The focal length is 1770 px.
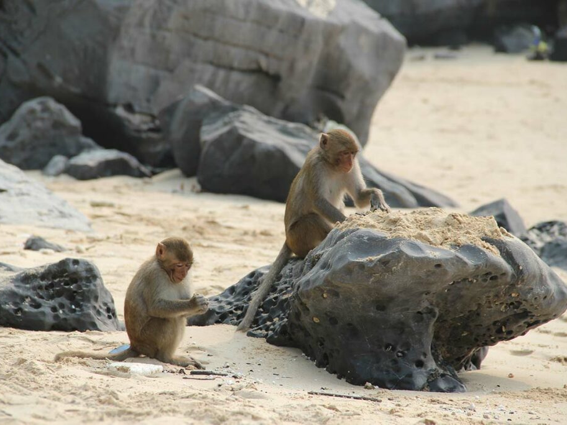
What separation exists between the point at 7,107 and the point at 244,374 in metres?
18.0

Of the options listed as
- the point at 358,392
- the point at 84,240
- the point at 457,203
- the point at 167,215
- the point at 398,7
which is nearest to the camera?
the point at 358,392

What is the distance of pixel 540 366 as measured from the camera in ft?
40.3

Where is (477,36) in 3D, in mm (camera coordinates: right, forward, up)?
(6111, 55571, 5525)

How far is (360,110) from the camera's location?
3140cm

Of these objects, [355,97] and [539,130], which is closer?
[355,97]

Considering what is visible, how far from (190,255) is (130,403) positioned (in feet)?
9.94

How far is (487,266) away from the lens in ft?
33.3

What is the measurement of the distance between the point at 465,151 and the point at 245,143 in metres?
11.1

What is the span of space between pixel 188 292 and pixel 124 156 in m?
14.4

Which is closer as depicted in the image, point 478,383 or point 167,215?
point 478,383

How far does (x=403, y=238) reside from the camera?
401 inches

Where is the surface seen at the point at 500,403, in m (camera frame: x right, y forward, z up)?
(1.22, 9.88, -1.07)

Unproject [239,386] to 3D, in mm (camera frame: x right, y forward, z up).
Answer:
(-240, 9514, -937)

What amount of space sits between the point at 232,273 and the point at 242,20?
1233 cm

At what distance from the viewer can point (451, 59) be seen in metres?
50.6

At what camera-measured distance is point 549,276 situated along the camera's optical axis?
11191 mm

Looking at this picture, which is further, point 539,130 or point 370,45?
point 539,130

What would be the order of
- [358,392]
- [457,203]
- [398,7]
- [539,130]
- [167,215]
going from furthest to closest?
[398,7], [539,130], [457,203], [167,215], [358,392]

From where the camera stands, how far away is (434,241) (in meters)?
10.3

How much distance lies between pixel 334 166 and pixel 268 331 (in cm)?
257

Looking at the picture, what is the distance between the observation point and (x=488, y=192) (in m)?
27.9

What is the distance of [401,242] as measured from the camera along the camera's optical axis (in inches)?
398
